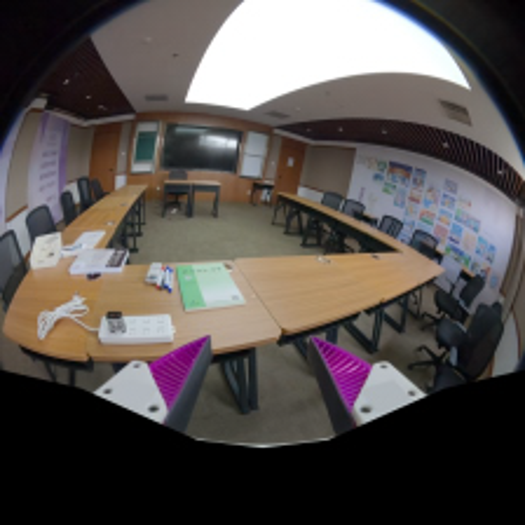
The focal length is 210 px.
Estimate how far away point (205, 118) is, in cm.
461.9
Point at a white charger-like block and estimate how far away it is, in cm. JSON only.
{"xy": [137, 329], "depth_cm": 44.7}
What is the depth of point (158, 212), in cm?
416.7
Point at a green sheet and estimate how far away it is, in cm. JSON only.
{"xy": [209, 287], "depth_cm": 73.1}
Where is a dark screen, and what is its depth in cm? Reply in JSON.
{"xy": [200, 146], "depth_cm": 500.1}
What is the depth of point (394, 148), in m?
3.69
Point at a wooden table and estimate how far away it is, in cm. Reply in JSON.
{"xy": [282, 282], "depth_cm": 87.1}
